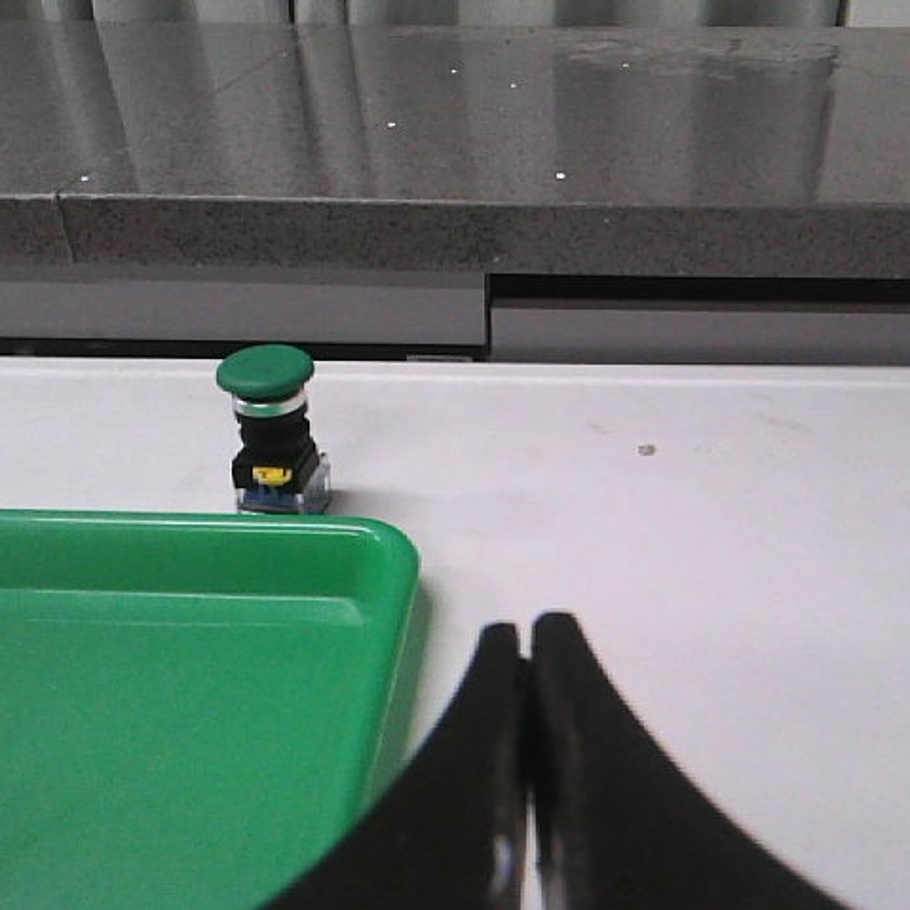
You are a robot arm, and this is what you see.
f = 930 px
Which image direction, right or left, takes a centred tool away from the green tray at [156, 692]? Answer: right
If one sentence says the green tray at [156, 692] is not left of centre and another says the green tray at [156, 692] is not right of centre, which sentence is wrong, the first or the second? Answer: the first
